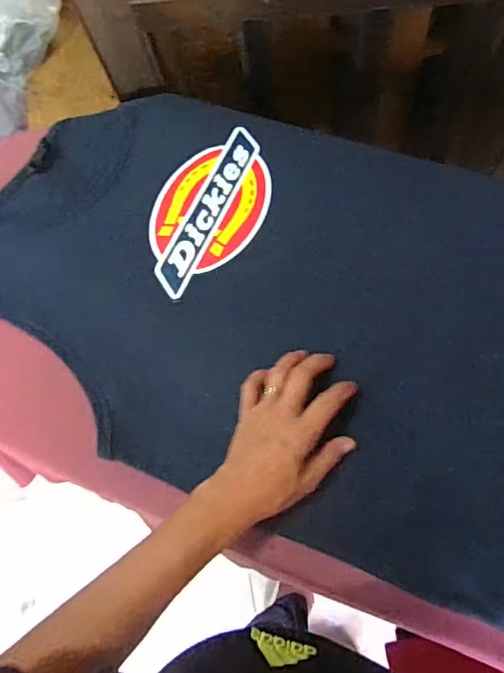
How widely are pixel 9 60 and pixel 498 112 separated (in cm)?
105.4

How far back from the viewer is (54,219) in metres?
0.61

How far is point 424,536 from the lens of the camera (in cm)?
44.0

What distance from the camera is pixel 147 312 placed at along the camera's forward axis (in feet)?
1.84

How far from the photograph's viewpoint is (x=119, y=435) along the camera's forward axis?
528mm

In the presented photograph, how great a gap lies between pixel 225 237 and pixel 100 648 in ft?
1.24

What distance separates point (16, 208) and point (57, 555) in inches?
41.37

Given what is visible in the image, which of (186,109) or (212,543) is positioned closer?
(212,543)

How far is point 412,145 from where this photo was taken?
831 millimetres

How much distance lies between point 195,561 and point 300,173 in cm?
41.4

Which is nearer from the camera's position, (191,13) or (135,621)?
(135,621)

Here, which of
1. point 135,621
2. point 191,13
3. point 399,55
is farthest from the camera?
point 399,55

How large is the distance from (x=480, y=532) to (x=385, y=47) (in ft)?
2.16

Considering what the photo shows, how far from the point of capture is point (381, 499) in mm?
462

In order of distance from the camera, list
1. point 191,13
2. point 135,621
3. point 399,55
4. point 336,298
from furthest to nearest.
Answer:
point 399,55
point 191,13
point 336,298
point 135,621

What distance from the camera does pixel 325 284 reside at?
539 millimetres

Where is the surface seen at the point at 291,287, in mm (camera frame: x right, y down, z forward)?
(49, -62, 548)

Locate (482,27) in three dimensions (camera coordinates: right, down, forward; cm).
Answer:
(34.2, -45.8, 61.7)

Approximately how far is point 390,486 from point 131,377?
0.28 meters

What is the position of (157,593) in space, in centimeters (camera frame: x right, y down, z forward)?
(-6.2, 18.0, 41.1)

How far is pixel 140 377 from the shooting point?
543 millimetres

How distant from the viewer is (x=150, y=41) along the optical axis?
0.60 meters

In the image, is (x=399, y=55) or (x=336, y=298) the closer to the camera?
(x=336, y=298)
